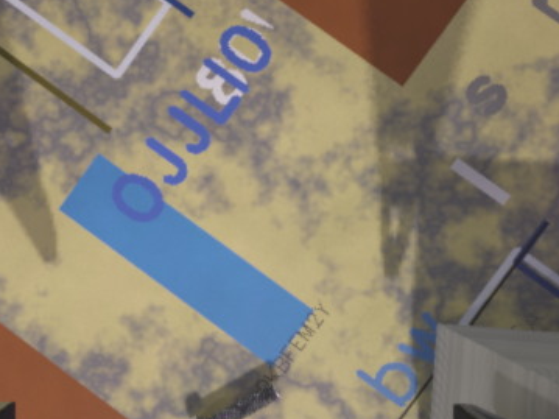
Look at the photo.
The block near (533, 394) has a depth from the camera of 9 centimeters.
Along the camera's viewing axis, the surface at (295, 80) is 13 centimeters out.
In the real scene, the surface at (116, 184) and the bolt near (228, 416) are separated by 8 centimeters, point to point.
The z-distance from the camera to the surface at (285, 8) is 13 centimeters.
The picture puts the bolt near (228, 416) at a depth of 11 centimeters.
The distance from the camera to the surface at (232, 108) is 12 centimeters.
